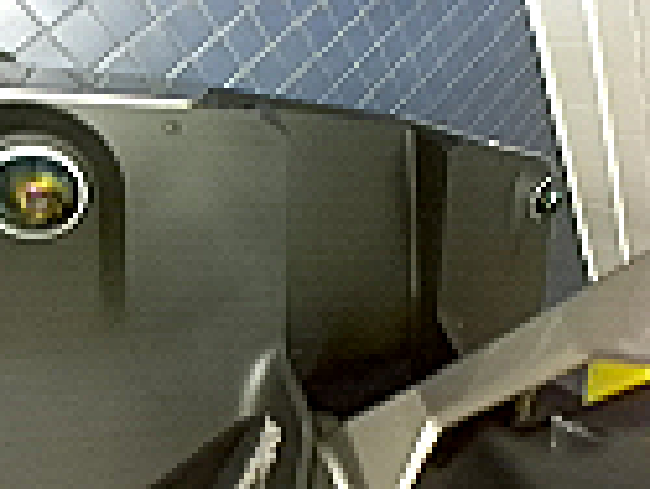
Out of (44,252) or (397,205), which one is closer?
(44,252)

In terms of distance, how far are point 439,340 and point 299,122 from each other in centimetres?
27.4

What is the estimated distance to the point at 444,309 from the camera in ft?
1.66

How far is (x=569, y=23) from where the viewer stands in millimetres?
867

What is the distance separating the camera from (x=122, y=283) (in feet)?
1.01

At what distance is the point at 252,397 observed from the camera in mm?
363

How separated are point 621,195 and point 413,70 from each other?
65.0cm

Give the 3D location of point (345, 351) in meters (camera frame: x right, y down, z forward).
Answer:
(0.021, 0.108, 0.466)

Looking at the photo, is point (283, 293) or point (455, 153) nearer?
point (283, 293)

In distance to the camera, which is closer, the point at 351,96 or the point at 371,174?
the point at 371,174

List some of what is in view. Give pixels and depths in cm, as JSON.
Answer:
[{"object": "dark blue tiled floor", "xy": [330, 59], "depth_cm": 66.4}]

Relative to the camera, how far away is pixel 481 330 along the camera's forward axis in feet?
1.82

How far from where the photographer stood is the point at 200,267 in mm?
338

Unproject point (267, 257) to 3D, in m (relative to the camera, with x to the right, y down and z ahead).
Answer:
(-0.045, 0.010, 0.369)

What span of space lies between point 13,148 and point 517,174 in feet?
1.62

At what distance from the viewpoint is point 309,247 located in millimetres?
437

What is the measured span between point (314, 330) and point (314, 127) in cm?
19.2

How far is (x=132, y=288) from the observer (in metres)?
0.31
